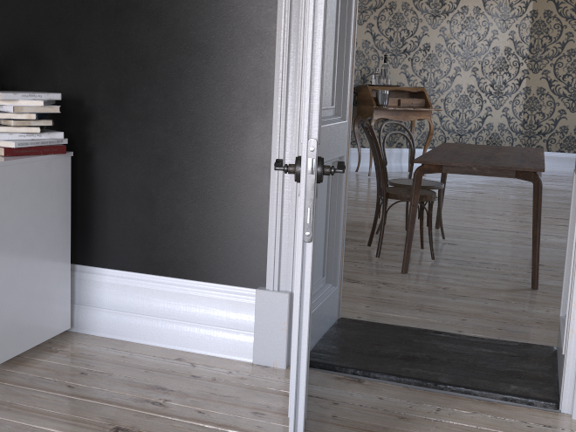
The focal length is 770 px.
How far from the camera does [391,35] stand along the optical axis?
10769 millimetres

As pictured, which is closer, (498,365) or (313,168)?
(313,168)

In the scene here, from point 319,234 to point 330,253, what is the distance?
0.22 metres

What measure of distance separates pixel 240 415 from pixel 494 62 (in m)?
9.46

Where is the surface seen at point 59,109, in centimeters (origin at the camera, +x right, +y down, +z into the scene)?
(-108, -50, 360)

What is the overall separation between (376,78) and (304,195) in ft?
28.0

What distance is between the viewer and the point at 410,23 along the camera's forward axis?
426 inches

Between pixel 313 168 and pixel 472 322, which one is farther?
pixel 472 322

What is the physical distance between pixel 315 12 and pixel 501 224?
546cm

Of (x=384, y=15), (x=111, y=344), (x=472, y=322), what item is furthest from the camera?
(x=384, y=15)

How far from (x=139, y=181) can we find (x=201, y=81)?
0.56 m

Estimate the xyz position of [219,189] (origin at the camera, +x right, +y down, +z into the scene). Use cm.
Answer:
(-30, -12, 341)

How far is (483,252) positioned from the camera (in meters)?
5.98

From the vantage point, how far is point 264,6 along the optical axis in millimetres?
3221

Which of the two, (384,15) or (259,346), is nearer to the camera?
(259,346)

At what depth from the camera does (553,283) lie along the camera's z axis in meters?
5.15

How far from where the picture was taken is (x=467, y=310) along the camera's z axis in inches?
175

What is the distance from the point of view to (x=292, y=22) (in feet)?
10.4

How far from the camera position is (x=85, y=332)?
3.69 m

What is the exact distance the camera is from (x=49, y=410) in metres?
2.84

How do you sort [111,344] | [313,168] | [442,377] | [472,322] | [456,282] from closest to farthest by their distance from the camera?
[313,168] < [442,377] < [111,344] < [472,322] < [456,282]

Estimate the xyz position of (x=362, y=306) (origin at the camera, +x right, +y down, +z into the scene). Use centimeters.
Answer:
(42, 51, 440)

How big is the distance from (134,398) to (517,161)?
333 centimetres
